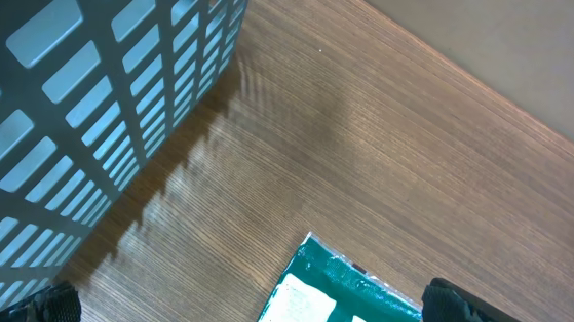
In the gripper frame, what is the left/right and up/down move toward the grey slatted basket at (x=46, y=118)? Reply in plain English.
8.1 centimeters to the left and 3.7 centimeters up to line up with the grey slatted basket at (x=46, y=118).
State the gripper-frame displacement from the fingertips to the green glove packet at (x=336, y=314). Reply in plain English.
Move the gripper 7.5 centimeters to the right, 17.0 centimeters down and 14.8 centimeters forward.
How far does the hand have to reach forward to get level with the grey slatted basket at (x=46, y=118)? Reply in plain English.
Estimated 5.7 centimeters.
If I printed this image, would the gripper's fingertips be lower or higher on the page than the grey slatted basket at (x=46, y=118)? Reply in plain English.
In the image, the gripper's fingertips appear lower than the grey slatted basket at (x=46, y=118).
